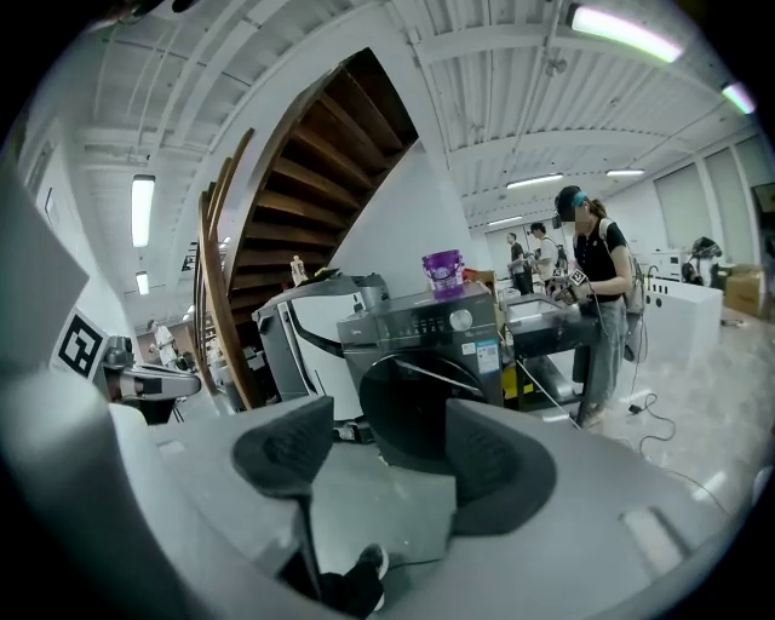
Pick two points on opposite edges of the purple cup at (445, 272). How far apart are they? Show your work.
Actual size ≈ 13.7 cm
Edge pixels: (429, 277), (462, 268)
Apparent size = √((462 - 429)² + (277 - 268)²) = 34 px
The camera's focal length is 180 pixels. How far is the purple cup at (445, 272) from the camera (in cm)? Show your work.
Distance from the camera = focal length × actual size / apparent size = 180 × 13.7 / 34 = 72.5 cm
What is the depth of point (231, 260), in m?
1.196
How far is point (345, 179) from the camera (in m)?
1.553
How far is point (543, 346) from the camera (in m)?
0.757
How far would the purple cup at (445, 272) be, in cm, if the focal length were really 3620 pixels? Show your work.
Distance from the camera = focal length × actual size / apparent size = 3620 × 13.7 / 34 = 1458.6 cm
